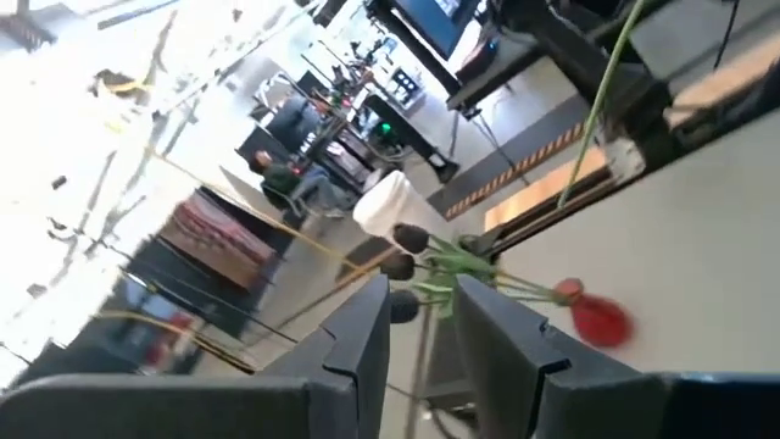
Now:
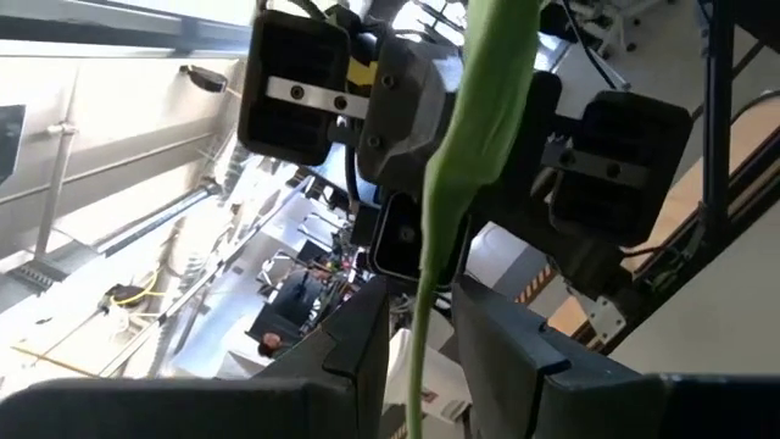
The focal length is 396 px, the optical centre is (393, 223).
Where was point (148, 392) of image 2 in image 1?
on the gripper
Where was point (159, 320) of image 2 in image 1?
[151, 115]
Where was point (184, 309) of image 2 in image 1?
[175, 112]
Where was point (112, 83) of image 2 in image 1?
out of view
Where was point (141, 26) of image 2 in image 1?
out of view
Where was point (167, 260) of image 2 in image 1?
[160, 54]
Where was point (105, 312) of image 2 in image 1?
[94, 94]
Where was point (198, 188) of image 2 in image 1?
out of view
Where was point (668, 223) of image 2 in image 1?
[722, 87]
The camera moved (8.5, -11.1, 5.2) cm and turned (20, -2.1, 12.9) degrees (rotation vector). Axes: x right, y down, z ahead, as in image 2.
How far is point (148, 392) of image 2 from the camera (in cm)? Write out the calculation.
Match in image 1: it moves with the camera, so can't triangulate
Estimated depth ~ 3.5 cm
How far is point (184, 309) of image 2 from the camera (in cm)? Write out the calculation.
Match in image 1: (175, 112)
Lens distortion: small
Without the rotation = (175, 112) rotated by (-20, 2.1, -12.9) degrees = (193, 301)
Shift in x = 193 - 184 = 9 px, too small to triangulate
Estimated depth ~ 483.8 cm
